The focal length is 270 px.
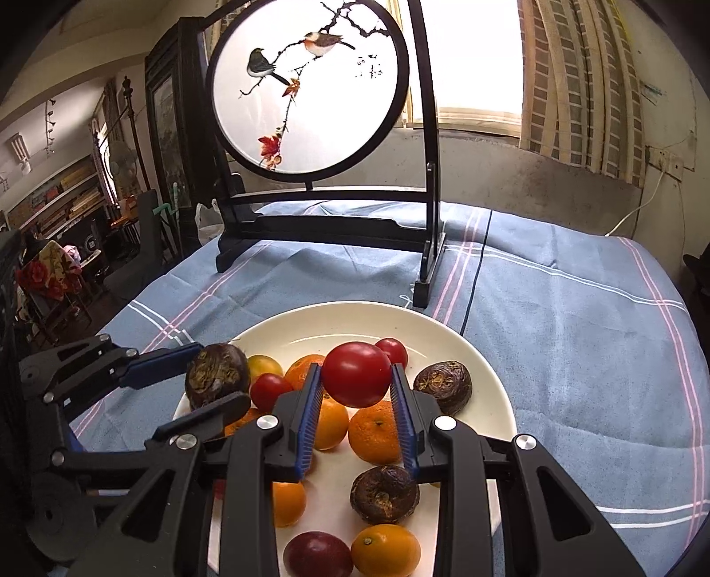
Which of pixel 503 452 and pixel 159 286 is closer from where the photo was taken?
pixel 503 452

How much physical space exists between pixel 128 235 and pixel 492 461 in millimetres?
3854

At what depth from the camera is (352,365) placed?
0.108 metres

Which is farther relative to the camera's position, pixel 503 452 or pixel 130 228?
pixel 130 228

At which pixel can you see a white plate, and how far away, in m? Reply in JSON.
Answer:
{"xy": [466, 355], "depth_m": 0.198}

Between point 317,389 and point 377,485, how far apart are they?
82mm

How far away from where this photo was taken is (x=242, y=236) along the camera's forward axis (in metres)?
0.454

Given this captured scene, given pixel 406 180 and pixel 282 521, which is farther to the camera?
pixel 406 180

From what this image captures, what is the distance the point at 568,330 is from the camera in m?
0.231

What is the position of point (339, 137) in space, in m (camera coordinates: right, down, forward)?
(-0.021, -0.201, 0.290)

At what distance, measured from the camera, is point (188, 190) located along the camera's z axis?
1247 millimetres

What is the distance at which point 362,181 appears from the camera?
103.6 cm

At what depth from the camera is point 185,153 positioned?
1.103 meters

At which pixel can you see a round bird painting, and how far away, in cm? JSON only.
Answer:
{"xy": [310, 89], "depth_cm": 25.7}

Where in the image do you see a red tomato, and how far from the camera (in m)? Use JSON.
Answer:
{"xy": [357, 380], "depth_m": 0.106}

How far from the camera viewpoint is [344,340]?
251mm

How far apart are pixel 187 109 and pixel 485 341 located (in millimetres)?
1617

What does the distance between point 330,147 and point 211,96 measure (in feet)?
0.719

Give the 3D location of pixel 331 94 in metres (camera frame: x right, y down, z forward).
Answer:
(-0.030, -0.247, 0.256)

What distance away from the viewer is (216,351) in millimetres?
133

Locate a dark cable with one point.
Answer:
[476,276]
